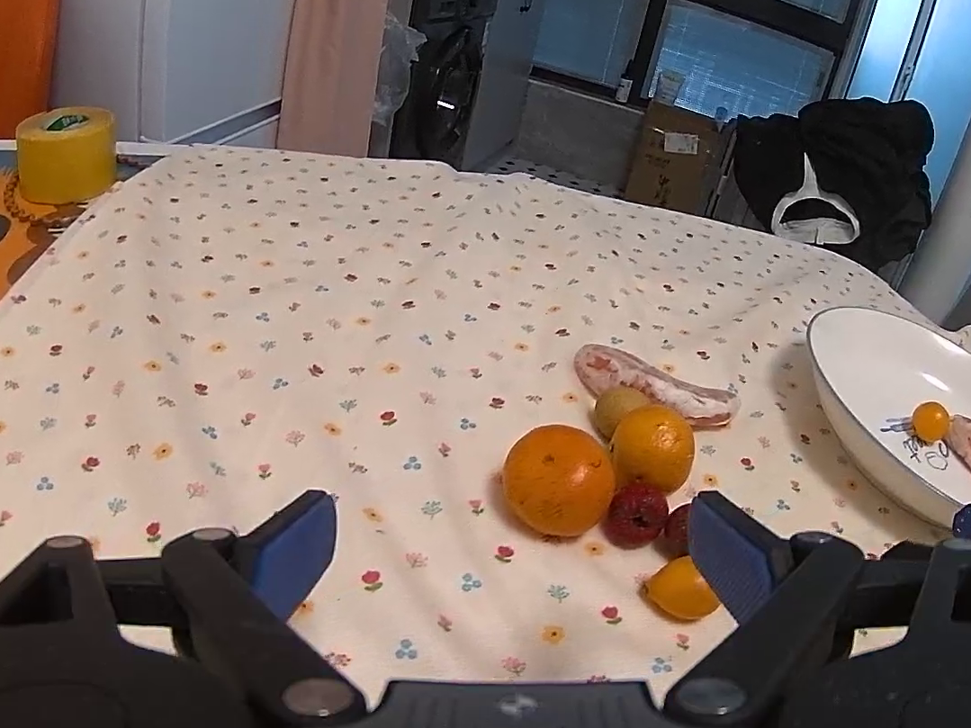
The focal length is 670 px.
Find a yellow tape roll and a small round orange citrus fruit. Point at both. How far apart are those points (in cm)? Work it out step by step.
Yellow tape roll: pixel (64, 148), depth ≈ 36.9 cm
Small round orange citrus fruit: pixel (559, 481), depth ≈ 24.1 cm
Offset across the image ≈ 37.3 cm
Depth offset = 36.9 − 24.1 = 12.8 cm
Straight-line distance = √(offset across the image² + depth offset²) = √(37.3² + 12.8²) = 39.4 cm
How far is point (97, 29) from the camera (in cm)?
77.2
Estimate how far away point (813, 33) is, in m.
2.349
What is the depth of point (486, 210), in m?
0.482
